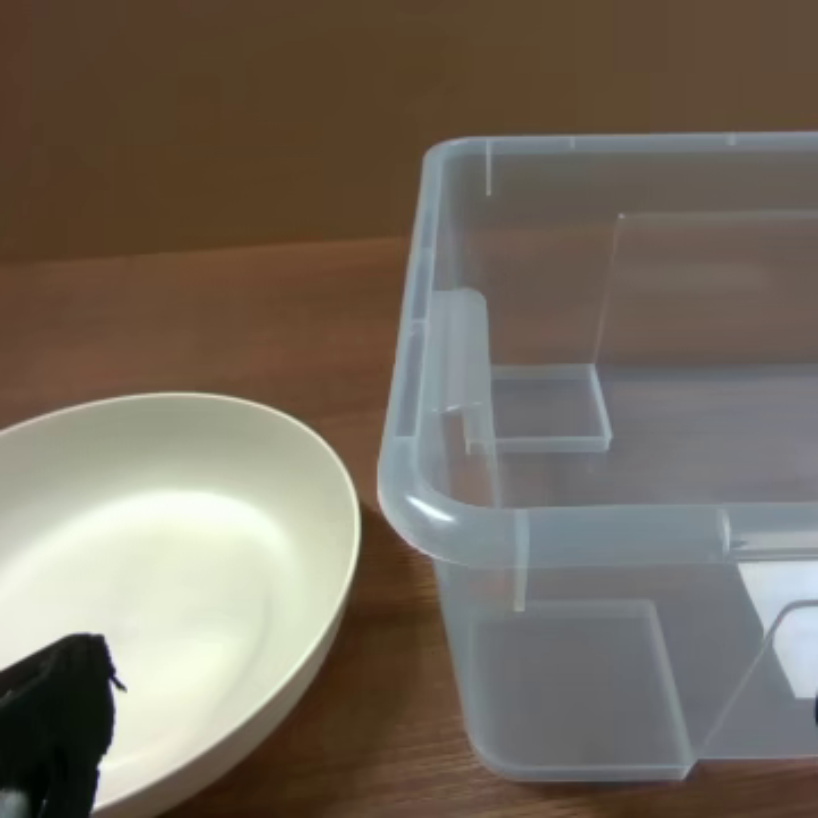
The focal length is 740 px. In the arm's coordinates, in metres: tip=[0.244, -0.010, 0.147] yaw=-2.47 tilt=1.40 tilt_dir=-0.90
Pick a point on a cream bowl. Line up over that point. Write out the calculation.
Cream bowl: pixel (60, 580)
Spot straight below the gripper: below the image
Error right in the image ≈ -0.176 m
Error up in the image ≈ 0.153 m
Image right, in the arm's axes = (cos(yaw), sin(yaw)) = (cos(-2.47), sin(-2.47)) = (-0.783, -0.622)
Image up, in the arm's axes = (-sin(yaw), cos(yaw)) = (0.622, -0.783)
Move = error right × image right + error up × image up = -0.176 × (-0.783, -0.622) + 0.153 × (0.622, -0.783) = (0.233, -0.010) m
Target = tip + move = (0.244, -0.010) + (0.233, -0.010) = (0.477, -0.020) m
Length of the move = √(0.233² + (-0.010)²) = 0.233 m
Already lined up (within 0.02 m)? 0.233 ≥ 0.02, so no
